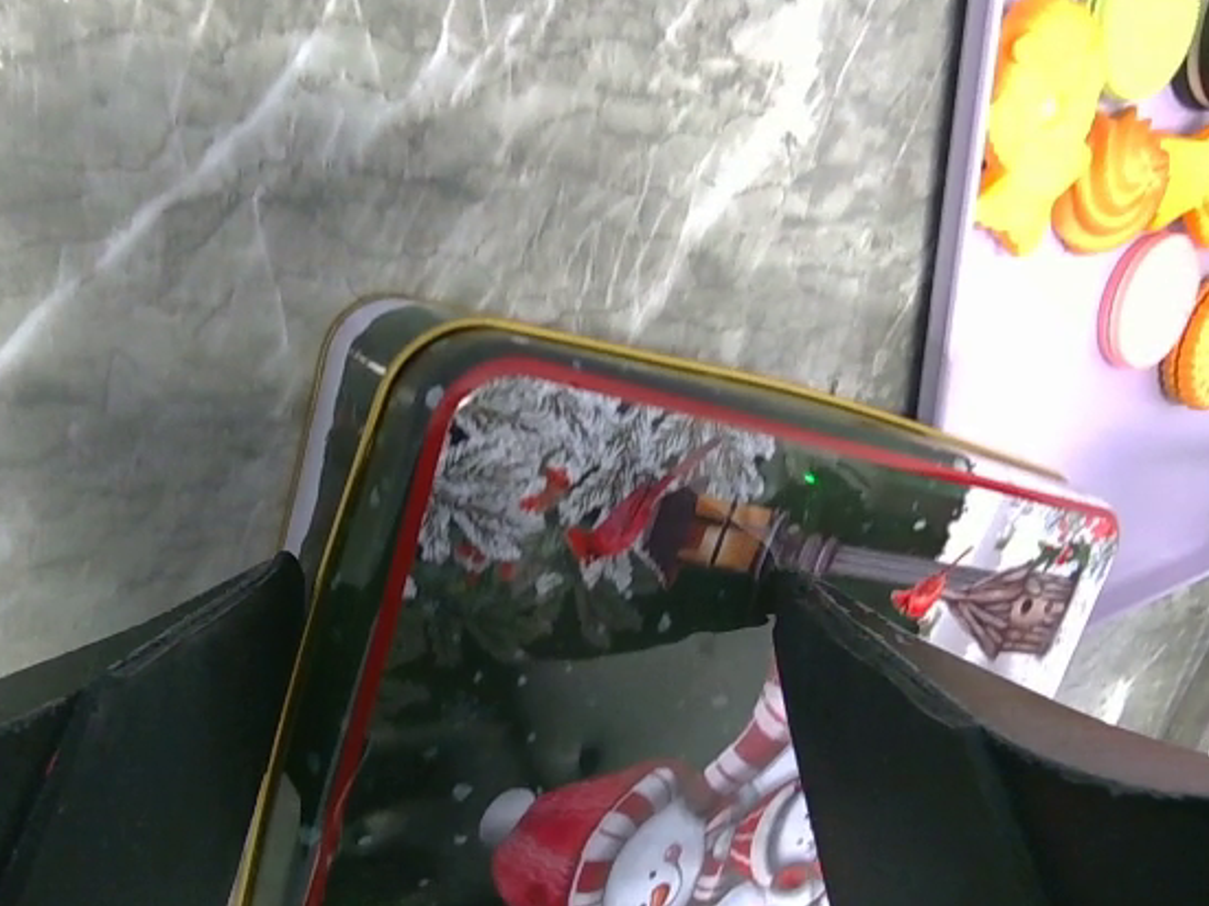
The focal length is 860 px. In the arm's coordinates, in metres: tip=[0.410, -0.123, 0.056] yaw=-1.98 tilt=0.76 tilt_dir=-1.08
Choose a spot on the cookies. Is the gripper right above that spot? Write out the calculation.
Cookies: at (1126, 145)
Where the gripper would land: (535, 583)
Gap right in the picture ≈ 0.201 m
Gap up in the picture ≈ 0.081 m
Picture right, in the arm's axes = (cos(yaw), sin(yaw)) = (cos(-1.98), sin(-1.98)) = (-0.398, -0.917)
Picture up, in the arm's axes = (-sin(yaw), cos(yaw)) = (0.917, -0.398)
Move = gap right · picture right + gap up · picture up = 0.201 · (-0.398, -0.917) + 0.081 · (0.917, -0.398) = (-0.006, -0.217) m
New position = tip + move = (0.410, -0.123) + (-0.006, -0.217) = (0.404, -0.340) m
Distance to move = √((-0.006)² + (-0.217)²) = 0.217 m
Lined up (within 0.02 m)? 0.217 ≥ 0.02, so no
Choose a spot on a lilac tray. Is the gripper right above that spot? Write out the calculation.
Lilac tray: at (1032, 420)
Where the gripper would land: (535, 583)
Gap right in the picture ≈ 0.205 m
Gap up in the picture ≈ -0.003 m
Picture right, in the arm's axes = (cos(yaw), sin(yaw)) = (cos(-1.98), sin(-1.98)) = (-0.398, -0.917)
Picture up, in the arm's axes = (-sin(yaw), cos(yaw)) = (0.917, -0.398)
Move = gap right · picture right + gap up · picture up = 0.205 · (-0.398, -0.917) + (-0.003) · (0.917, -0.398) = (-0.084, -0.187) m
New position = tip + move = (0.410, -0.123) + (-0.084, -0.187) = (0.326, -0.310) m
Distance to move = √((-0.084)² + (-0.187)²) = 0.205 m
Lined up (within 0.02 m)? 0.205 ≥ 0.02, so no
